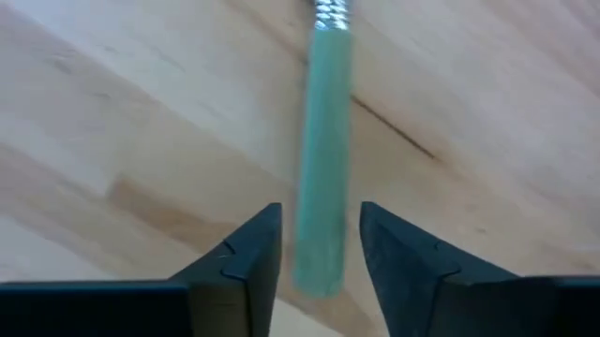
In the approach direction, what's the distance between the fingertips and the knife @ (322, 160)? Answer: 1.1 centimeters
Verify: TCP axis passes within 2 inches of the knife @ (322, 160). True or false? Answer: True
